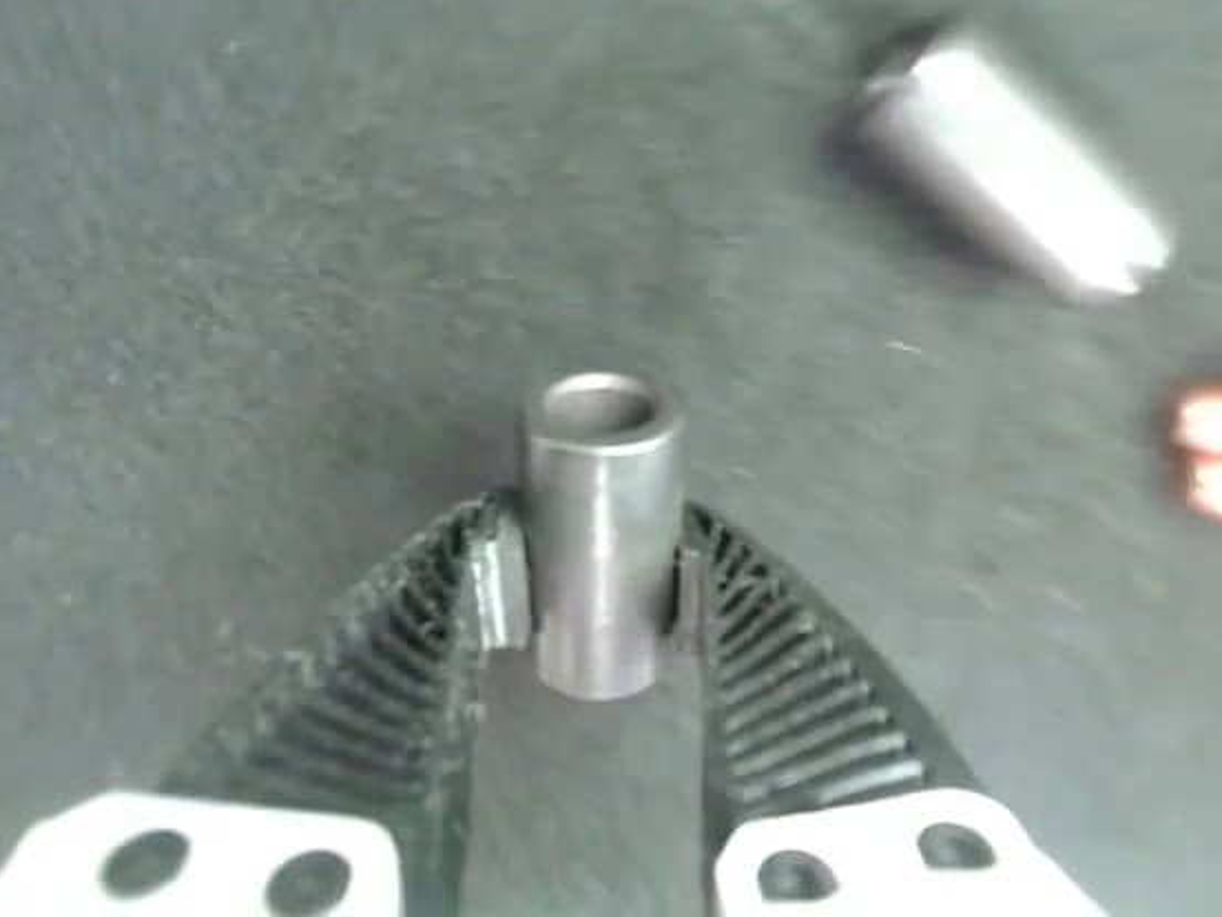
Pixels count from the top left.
- Between the sleeve @ (601, 486) and the tabletop @ (246, 184), which is at greater depth?
- the tabletop
- Guess the length of the sleeve @ (601, 486). Report lengths in mm.
- 41 mm
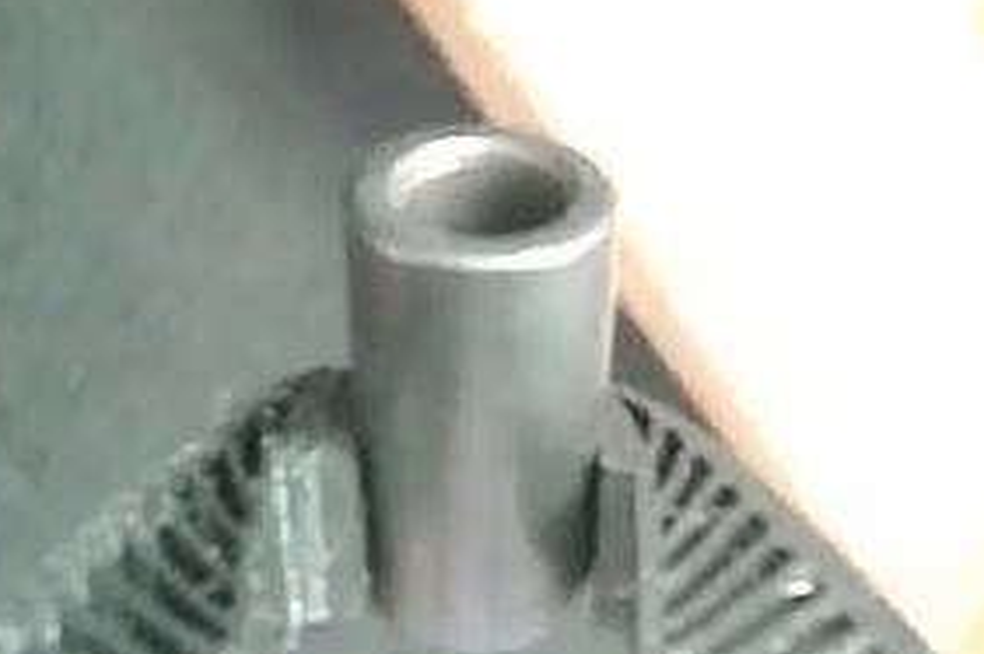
- Between the dark sleeve @ (481, 361) and the cardboard box @ (793, 64), which is at greater depth?
- the cardboard box
- Guess the length of the dark sleeve @ (481, 361). Report lengths in mm.
- 41 mm
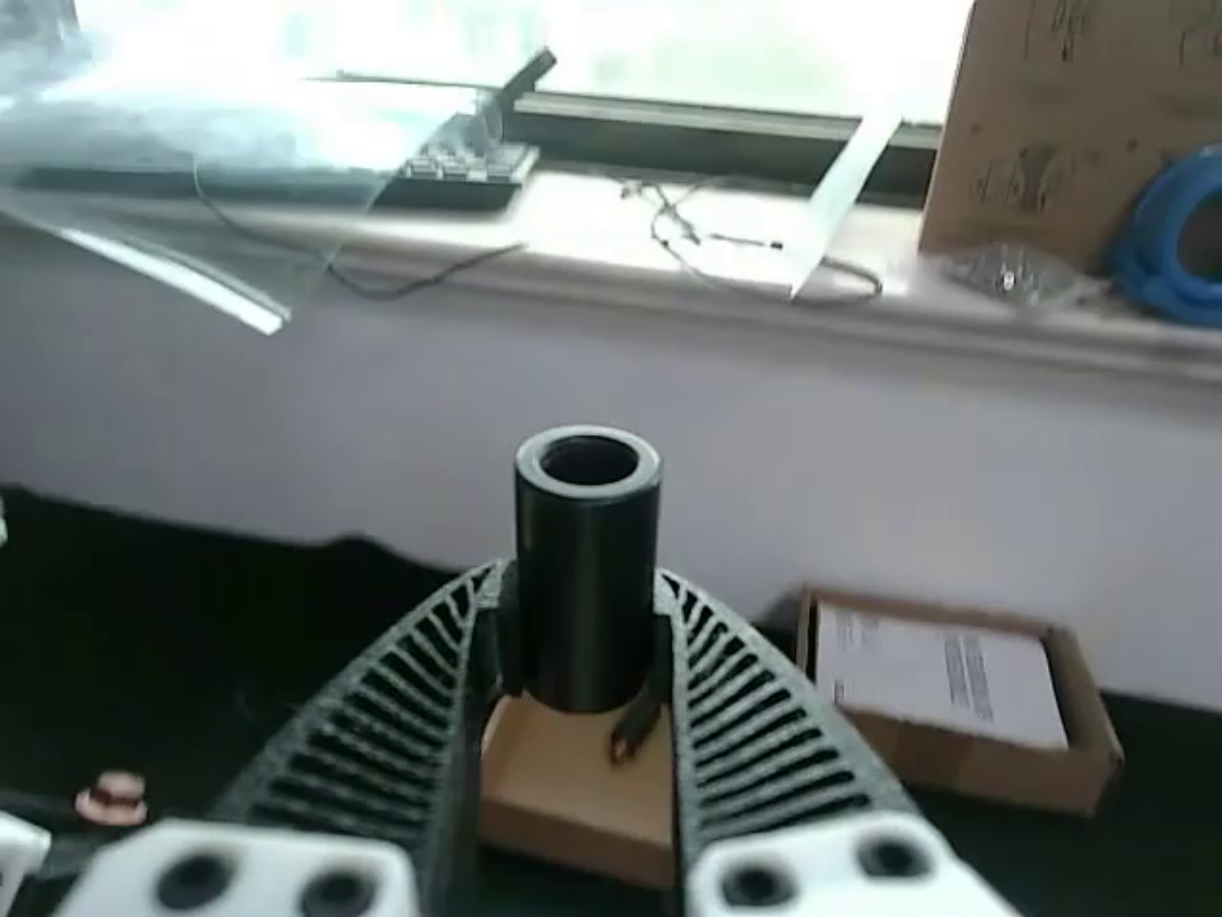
- Guess the length of the black sleeve @ (587, 556). Report lengths in mm.
- 43 mm
